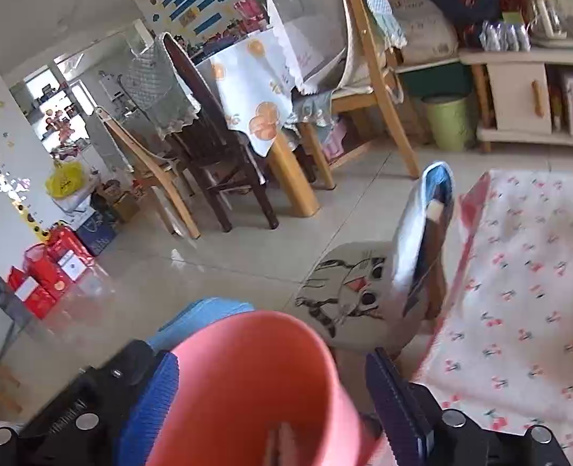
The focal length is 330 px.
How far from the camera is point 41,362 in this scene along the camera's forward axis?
1580 mm

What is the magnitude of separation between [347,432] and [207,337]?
0.549 ft

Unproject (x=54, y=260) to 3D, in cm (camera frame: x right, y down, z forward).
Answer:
(-194.3, 17.6, 222.7)

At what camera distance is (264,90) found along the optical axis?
1.107 metres

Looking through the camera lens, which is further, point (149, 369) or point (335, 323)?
point (335, 323)

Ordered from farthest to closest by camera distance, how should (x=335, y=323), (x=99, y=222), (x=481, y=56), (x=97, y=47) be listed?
(x=97, y=47) → (x=99, y=222) → (x=481, y=56) → (x=335, y=323)

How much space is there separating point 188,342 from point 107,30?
186.42 inches

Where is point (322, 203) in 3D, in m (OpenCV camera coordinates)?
(0.160, -0.135, 1.452)

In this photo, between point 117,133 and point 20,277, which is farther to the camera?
point 20,277

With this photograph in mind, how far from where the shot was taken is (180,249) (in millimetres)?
1783

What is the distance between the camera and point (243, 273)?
130.9 cm

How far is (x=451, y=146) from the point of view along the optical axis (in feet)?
4.296

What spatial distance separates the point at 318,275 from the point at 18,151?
307.8 cm

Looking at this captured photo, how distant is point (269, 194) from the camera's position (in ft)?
5.685

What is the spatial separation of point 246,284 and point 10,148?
2.726 meters

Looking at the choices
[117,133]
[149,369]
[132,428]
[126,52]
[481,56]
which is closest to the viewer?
[132,428]

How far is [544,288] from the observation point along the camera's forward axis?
0.706 ft

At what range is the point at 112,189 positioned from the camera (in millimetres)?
2938

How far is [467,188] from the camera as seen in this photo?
1090 millimetres

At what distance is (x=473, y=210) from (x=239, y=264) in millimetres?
1039

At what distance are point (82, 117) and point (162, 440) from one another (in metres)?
4.236

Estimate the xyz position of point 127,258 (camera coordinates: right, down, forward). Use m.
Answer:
(-1.130, 0.161, 2.130)
